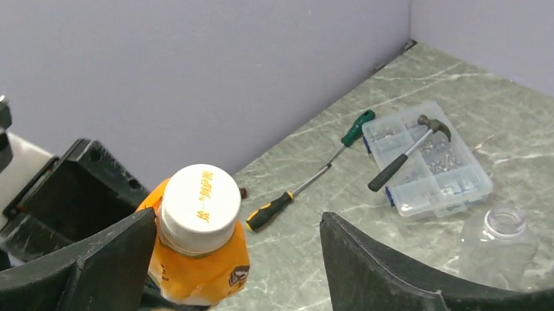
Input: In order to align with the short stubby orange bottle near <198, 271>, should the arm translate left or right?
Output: From what I can see, left.
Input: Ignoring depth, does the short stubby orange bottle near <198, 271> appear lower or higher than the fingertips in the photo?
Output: The short stubby orange bottle near <198, 271> is lower in the photo.
